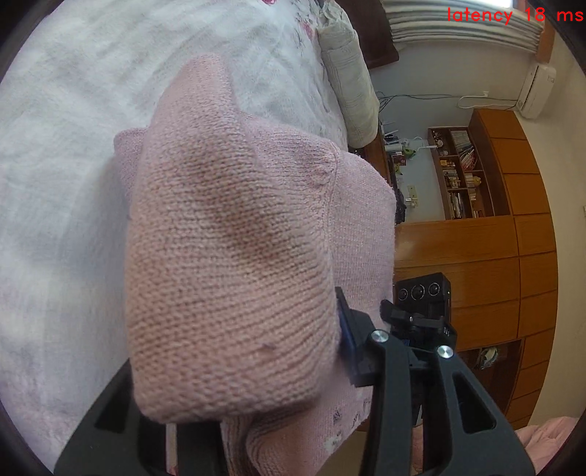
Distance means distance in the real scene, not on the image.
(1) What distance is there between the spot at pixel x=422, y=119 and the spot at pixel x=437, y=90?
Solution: approx. 44 centimetres
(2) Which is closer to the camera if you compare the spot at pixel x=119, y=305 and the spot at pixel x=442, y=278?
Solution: the spot at pixel x=119, y=305
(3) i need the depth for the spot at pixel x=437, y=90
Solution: approx. 145 centimetres
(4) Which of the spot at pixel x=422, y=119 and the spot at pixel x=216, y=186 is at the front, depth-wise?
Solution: the spot at pixel x=216, y=186
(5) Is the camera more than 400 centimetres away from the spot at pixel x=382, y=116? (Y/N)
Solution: N
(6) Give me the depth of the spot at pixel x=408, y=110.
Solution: approx. 179 centimetres
